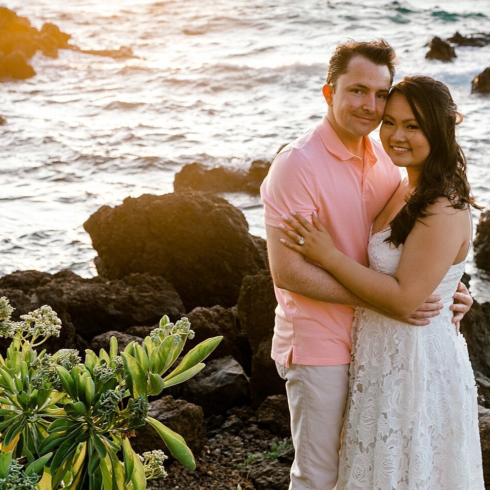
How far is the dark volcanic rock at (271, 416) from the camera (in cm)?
534.8
